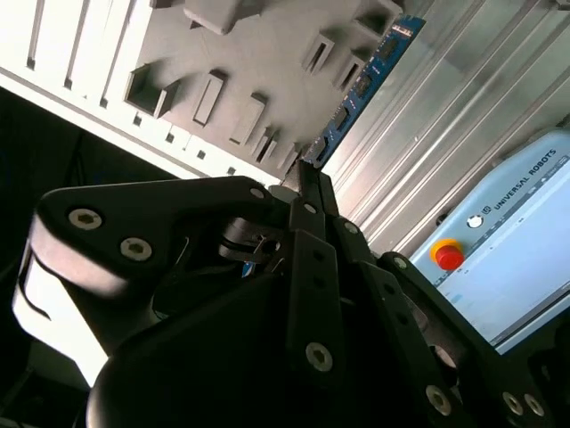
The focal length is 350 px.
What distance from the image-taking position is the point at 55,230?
0.069 m

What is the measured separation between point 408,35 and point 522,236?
0.358 meters

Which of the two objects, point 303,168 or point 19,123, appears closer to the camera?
point 303,168

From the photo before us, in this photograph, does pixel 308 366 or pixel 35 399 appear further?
pixel 35 399

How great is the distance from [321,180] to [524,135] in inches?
13.24

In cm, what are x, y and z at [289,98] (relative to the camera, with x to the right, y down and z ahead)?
(0.5, -11.7, 36.7)

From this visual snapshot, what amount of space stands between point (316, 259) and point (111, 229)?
0.168ft

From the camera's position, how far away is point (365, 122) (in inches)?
15.04

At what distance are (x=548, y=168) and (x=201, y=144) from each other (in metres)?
0.373

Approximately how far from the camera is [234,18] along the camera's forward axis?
0.702 feet

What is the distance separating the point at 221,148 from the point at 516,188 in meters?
0.324

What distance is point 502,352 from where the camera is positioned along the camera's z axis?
522 mm

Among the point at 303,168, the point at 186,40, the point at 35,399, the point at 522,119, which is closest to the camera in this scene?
the point at 303,168

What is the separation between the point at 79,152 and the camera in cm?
127.8

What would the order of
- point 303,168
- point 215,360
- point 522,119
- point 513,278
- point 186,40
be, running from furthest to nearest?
point 513,278, point 522,119, point 186,40, point 303,168, point 215,360

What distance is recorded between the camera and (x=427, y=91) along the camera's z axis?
0.361 m

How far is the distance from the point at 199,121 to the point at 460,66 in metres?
0.270

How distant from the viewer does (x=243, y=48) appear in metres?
0.344

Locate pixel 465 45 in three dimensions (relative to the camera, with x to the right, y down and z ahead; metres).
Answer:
(0.175, -0.159, 0.337)

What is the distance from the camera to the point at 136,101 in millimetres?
349

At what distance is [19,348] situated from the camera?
182.7 cm

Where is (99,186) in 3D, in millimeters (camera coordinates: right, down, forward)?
(-45, -6, 85)

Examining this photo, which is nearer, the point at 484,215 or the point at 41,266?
the point at 41,266
